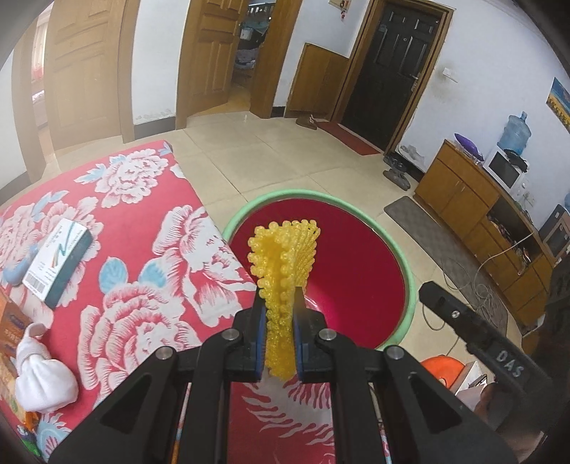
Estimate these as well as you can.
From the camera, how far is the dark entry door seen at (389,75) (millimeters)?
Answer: 1753
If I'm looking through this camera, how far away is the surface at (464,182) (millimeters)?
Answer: 1146
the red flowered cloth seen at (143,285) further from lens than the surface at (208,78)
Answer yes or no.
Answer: No.
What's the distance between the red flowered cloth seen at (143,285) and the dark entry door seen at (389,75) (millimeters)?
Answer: 2775
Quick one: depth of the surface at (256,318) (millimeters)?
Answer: 89
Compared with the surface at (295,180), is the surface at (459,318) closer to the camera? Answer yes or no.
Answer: Yes.
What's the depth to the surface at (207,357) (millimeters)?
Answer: 64
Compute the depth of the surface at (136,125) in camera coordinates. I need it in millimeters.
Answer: 1215
